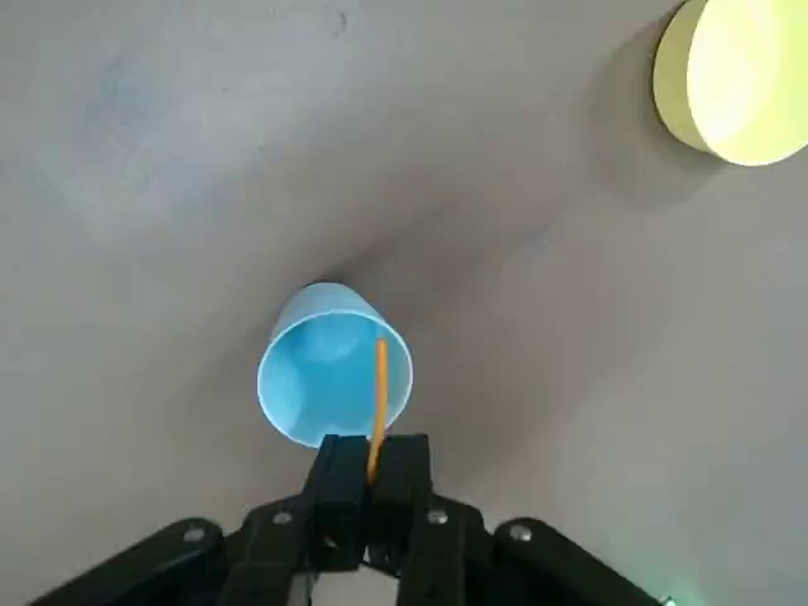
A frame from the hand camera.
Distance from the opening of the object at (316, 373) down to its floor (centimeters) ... 7.3
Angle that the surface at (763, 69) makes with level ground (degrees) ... 11
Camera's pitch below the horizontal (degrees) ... 68
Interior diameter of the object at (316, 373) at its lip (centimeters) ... 7.1
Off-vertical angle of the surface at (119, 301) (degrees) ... 90
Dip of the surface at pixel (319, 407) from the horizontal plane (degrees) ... 84
